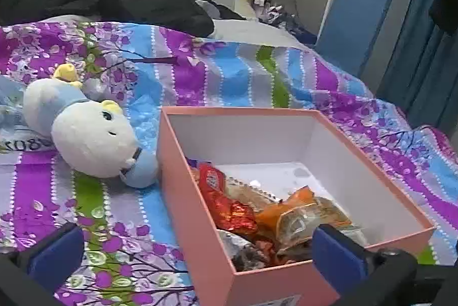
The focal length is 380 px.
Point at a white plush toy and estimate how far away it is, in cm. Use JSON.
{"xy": [91, 134], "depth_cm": 52.4}
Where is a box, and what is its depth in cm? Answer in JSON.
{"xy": [290, 150], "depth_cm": 73.0}
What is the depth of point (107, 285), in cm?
42.7
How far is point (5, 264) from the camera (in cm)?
8.3
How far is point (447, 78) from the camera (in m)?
2.034
